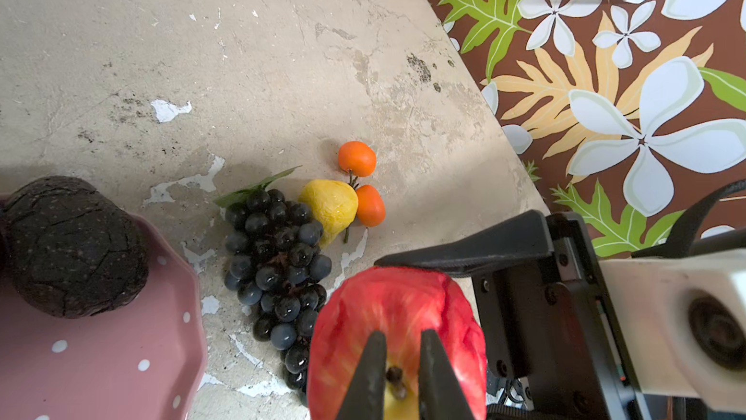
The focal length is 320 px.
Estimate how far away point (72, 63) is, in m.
0.26
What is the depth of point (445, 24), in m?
0.76
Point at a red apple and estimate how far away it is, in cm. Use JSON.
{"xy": [399, 301], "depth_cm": 11.0}
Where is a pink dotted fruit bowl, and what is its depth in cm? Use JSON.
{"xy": [57, 388], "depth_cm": 18.3}
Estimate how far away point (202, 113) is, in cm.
30.3
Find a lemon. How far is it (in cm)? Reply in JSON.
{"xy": [332, 199], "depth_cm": 29.5}
